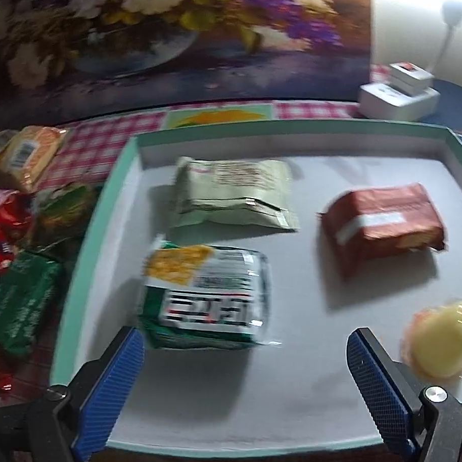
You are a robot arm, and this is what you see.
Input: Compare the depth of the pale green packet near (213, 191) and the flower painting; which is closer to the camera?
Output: the pale green packet
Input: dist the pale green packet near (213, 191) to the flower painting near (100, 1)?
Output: 29.8 centimetres
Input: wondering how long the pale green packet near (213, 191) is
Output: 8.4 centimetres
